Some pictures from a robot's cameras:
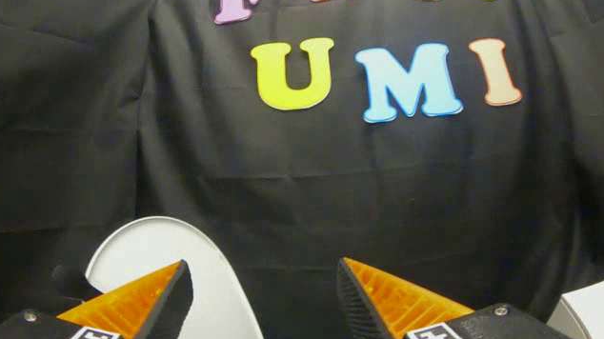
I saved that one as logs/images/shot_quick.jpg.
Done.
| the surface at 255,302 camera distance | 112.5 cm |
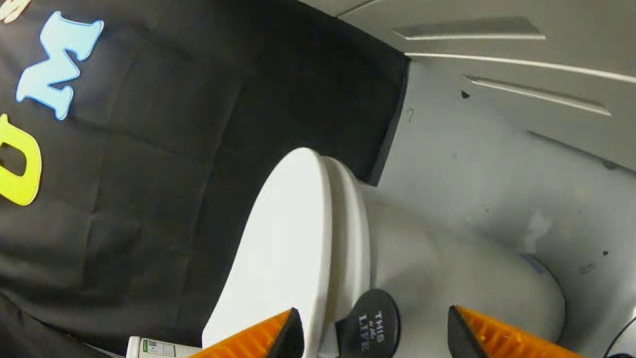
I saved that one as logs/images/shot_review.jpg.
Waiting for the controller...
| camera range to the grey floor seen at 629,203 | 29.6 cm |
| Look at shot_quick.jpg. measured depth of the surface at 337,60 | 105.5 cm |
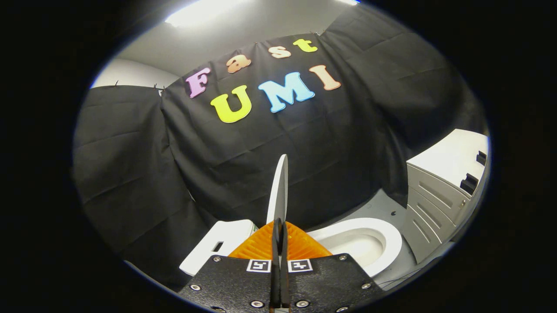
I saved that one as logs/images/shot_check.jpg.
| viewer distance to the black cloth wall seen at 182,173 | 94.6 cm |
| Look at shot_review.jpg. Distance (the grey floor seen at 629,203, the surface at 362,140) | 88.4 cm |
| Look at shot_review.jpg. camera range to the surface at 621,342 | 22.7 cm |
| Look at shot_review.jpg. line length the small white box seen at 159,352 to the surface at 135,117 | 76.1 cm |
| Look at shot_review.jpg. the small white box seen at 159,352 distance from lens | 45.0 cm |
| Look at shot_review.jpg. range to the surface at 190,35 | 89.5 cm |
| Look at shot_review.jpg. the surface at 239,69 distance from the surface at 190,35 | 21.7 cm |
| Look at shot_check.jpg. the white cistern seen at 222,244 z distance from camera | 39.1 cm |
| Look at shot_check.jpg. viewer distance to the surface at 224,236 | 41.9 cm |
